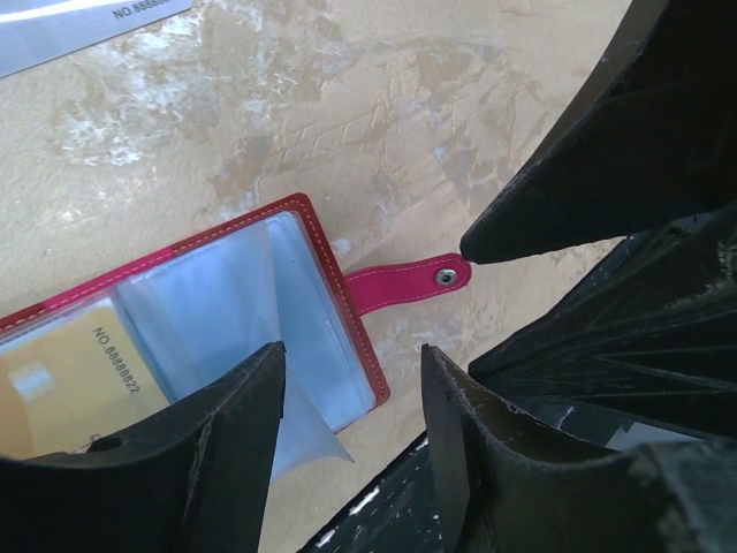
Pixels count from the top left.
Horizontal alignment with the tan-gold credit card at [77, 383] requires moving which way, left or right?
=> left
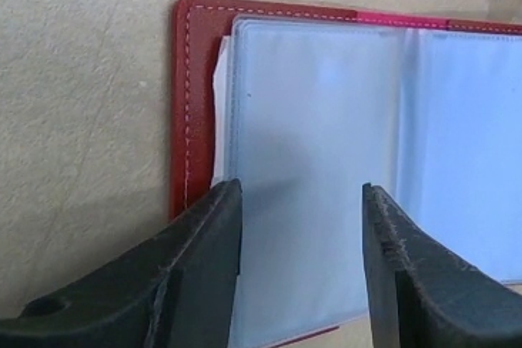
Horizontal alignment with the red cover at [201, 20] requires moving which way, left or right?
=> left
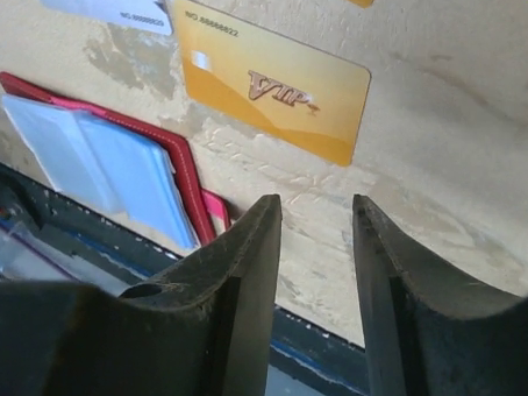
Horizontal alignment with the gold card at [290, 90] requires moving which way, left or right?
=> left
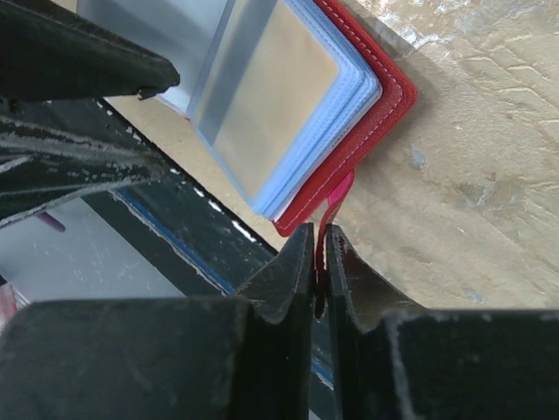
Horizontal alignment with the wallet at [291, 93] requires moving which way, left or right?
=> left
